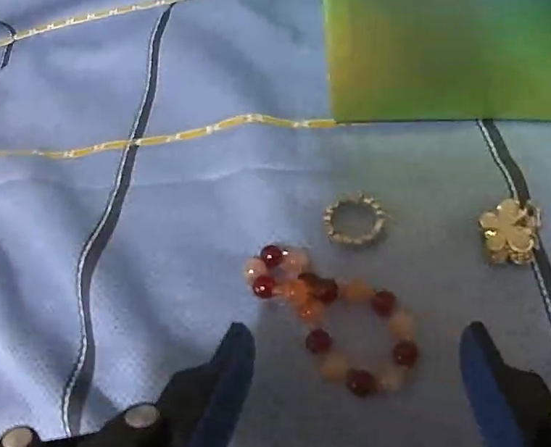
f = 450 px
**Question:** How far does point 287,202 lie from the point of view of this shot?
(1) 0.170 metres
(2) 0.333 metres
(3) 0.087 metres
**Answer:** 1

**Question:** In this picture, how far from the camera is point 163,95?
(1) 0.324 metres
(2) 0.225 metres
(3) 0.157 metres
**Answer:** 2

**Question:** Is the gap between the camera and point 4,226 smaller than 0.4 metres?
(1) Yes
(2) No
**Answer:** 1

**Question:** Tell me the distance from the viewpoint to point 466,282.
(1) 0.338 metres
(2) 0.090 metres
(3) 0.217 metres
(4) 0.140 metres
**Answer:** 4

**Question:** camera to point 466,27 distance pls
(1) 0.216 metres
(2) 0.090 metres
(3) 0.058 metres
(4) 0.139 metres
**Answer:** 4

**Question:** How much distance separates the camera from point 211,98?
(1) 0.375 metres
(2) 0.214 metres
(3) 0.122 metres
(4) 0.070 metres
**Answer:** 2

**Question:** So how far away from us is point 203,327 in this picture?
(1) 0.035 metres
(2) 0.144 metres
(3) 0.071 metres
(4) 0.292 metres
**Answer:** 2

